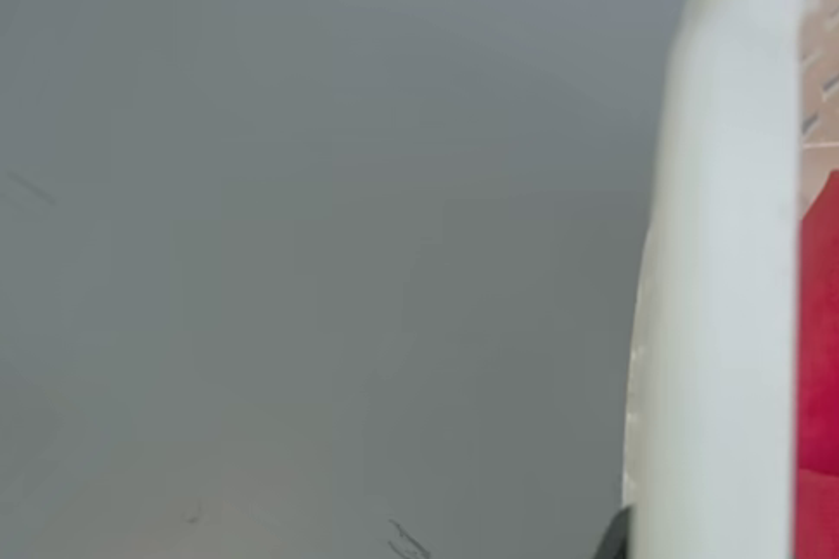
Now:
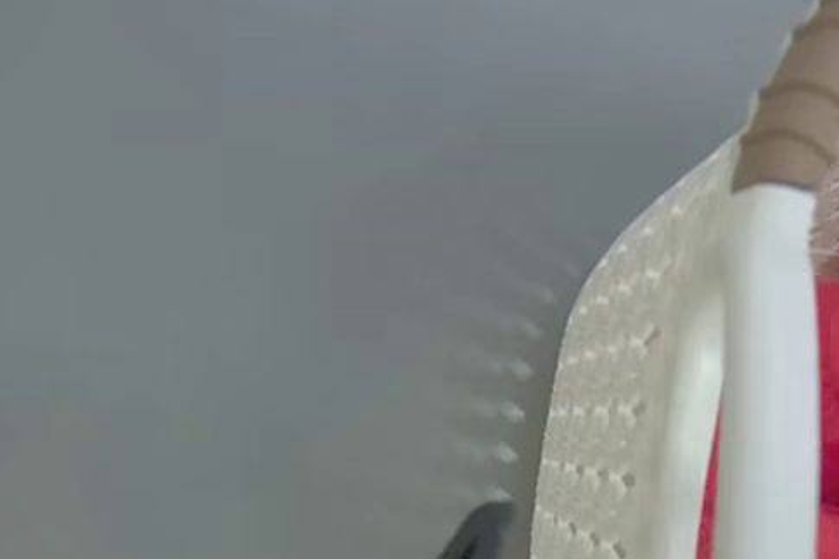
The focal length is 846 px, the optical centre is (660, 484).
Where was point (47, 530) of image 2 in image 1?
[292, 140]
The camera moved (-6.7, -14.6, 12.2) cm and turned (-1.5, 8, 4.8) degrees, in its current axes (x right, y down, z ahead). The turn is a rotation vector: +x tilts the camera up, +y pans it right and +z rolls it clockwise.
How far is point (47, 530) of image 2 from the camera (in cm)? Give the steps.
In image 1: (292, 140)
Lens distortion: too large to triangulate
Estimated depth ≈ 19.2 cm
